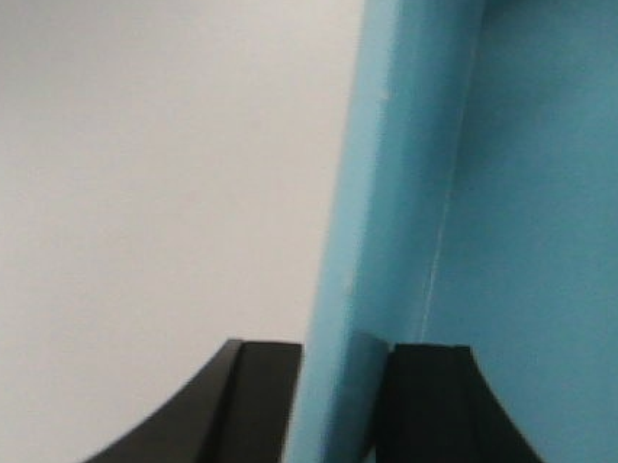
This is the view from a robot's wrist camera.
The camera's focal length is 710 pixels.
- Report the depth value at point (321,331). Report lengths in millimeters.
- 93 millimeters
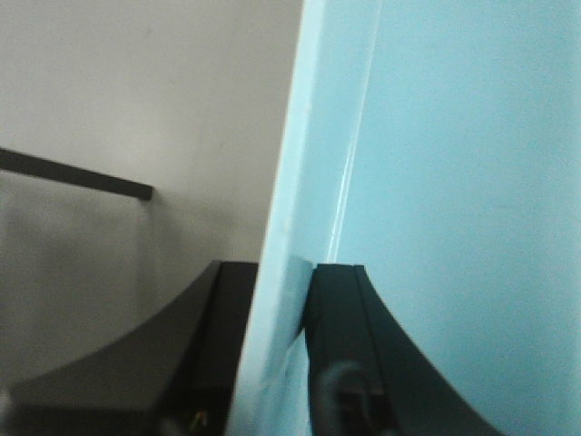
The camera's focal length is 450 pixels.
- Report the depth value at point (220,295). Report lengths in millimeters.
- 101 millimeters
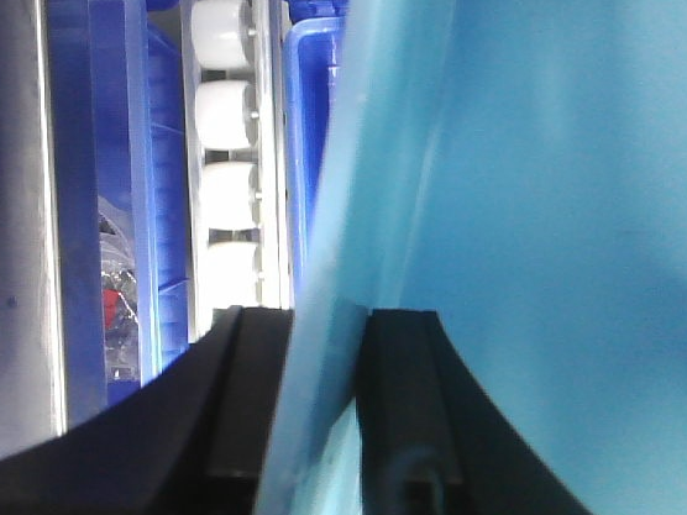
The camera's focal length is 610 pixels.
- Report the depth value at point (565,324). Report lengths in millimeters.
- 175 millimeters
